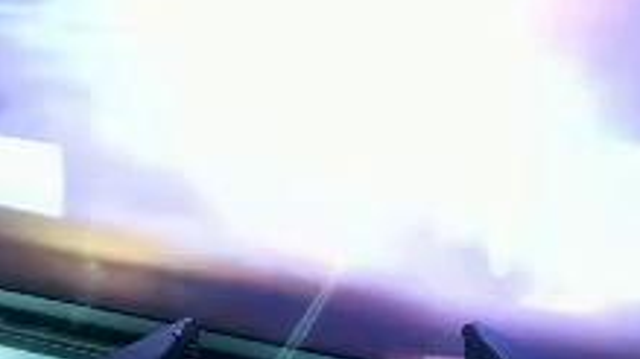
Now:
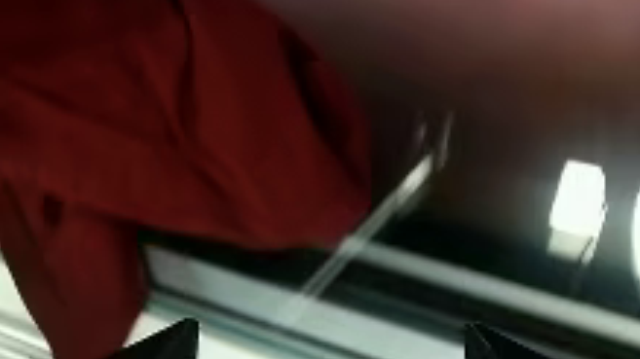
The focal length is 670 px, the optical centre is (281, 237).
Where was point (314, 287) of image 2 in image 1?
out of view
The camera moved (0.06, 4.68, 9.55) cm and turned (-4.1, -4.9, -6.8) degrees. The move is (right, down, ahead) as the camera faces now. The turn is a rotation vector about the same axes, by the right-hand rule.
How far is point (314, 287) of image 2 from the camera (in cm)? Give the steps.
In image 1: out of view, so can't triangulate
Depth ≈ 37.1 cm
